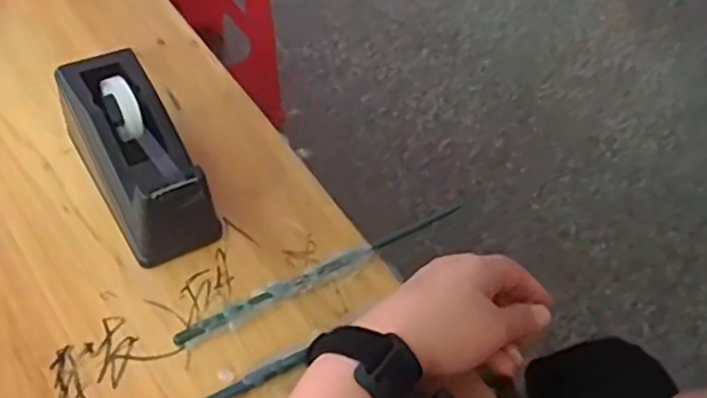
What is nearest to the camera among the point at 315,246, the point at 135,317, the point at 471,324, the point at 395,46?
the point at 471,324

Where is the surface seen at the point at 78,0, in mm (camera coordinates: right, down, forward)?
(-259, -187, 653)

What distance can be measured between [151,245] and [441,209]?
1.152 metres

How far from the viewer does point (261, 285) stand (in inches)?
18.50

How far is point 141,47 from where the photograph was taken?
2.022ft

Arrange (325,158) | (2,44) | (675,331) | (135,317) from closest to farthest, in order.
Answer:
(135,317), (2,44), (675,331), (325,158)

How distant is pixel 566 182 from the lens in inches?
63.33

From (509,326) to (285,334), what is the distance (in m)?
0.142

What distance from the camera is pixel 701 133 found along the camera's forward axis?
186.8cm

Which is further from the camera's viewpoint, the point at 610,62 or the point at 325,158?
the point at 610,62

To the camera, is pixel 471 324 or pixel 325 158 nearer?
pixel 471 324

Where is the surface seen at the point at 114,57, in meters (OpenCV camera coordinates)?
(-0.175, -0.104, 0.508)

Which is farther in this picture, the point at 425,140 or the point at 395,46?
the point at 395,46

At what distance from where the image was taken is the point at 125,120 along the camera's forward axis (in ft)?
1.530

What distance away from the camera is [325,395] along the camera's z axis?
345mm

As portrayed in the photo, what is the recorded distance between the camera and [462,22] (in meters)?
2.004

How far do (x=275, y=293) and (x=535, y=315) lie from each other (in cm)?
17.0

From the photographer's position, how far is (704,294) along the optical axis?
1.476m

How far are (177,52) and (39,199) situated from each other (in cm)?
19.6

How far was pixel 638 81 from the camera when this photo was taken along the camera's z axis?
6.098 feet

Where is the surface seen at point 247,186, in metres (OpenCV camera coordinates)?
(-0.081, -0.009, 0.528)

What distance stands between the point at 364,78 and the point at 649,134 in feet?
2.336

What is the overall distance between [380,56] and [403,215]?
47.9 cm
